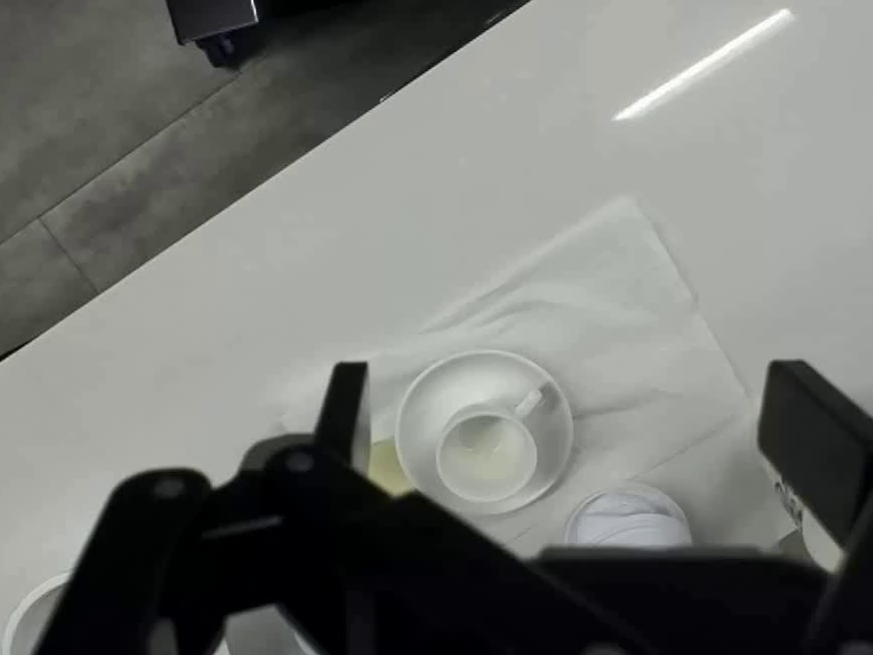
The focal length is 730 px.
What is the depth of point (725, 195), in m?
0.471
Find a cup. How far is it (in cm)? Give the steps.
Location: (487, 448)
Opposite edges: (435, 464), (535, 441)
Span in pixels = sqrt((535 - 435)^2 + (464 - 441)^2) = 103 px
True span ≈ 6.6 cm
Depth = focal length * true span / span in pixels = 730 * 6.6 / 103 = 46.8 cm
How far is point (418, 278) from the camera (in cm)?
48.5
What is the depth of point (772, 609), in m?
0.087
